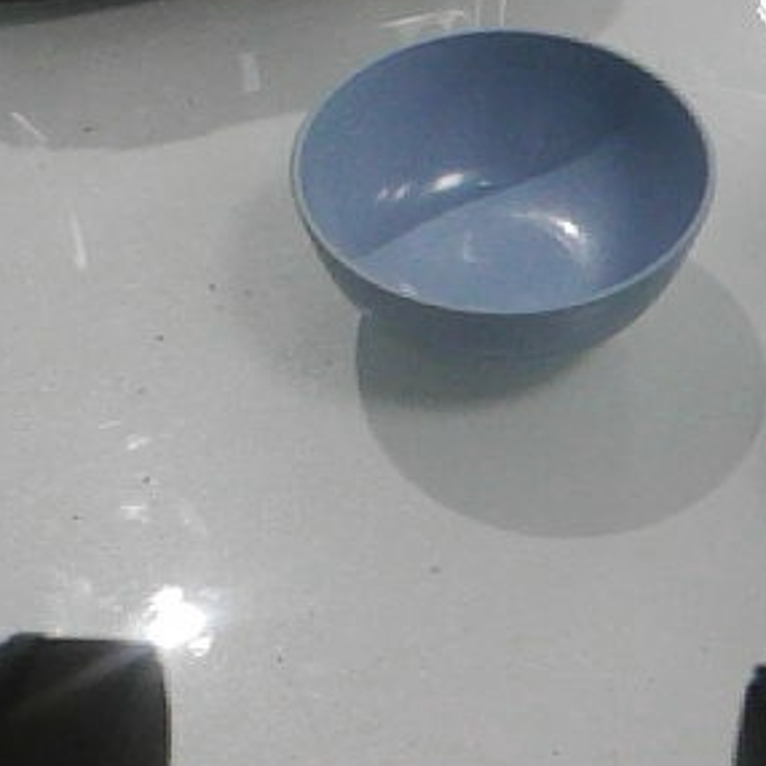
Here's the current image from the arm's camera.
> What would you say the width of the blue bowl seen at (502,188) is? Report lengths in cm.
13.0 centimeters
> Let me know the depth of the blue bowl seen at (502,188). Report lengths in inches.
18.9 inches
